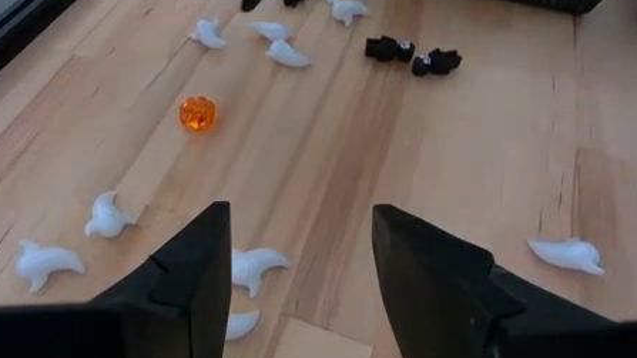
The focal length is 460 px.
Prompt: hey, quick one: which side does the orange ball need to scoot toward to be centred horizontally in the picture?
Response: Right.

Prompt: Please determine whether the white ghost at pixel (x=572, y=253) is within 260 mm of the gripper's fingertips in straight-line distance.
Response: Yep.

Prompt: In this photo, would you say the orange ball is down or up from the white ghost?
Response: Up.

